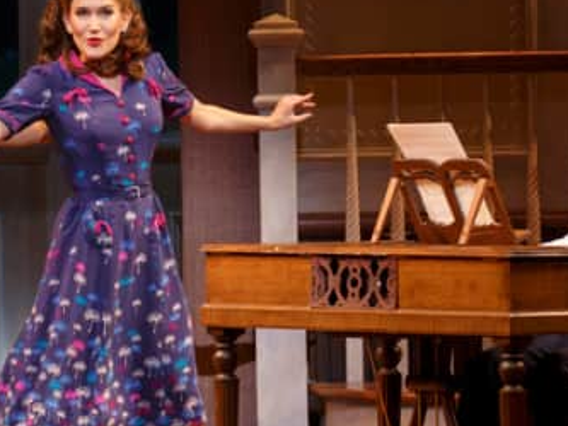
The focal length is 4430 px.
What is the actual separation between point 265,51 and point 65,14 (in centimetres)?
129

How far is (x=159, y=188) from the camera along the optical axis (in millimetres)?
14041

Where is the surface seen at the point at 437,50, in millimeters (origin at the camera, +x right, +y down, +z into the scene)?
(494, -524, 14274)

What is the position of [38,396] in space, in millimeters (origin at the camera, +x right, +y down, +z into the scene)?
(-584, 436, 10533)

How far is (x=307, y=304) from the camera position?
9.87 metres

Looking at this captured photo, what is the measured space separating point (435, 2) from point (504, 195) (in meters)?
0.69

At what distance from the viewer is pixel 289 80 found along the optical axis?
12007 mm

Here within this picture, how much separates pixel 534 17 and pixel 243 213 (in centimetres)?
205

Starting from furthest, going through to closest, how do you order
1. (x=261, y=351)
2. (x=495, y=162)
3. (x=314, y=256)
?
(x=495, y=162) > (x=261, y=351) > (x=314, y=256)

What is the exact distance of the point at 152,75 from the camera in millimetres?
10925

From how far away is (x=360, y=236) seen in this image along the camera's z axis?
535 inches

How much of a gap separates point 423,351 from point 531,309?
923mm

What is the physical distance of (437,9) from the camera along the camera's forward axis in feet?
47.0

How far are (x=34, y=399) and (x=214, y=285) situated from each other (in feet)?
1.93

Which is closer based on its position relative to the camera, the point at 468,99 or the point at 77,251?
the point at 77,251

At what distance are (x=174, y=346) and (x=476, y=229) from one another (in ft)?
3.39

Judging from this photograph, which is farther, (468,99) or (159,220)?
(468,99)

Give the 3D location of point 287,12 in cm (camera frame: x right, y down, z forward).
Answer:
(1, -64, 1426)

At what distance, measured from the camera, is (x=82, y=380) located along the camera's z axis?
34.8 feet

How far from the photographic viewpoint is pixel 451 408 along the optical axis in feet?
32.6

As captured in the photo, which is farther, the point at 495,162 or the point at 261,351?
the point at 495,162

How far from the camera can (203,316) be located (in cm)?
1025

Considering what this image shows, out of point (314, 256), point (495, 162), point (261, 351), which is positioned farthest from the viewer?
point (495, 162)
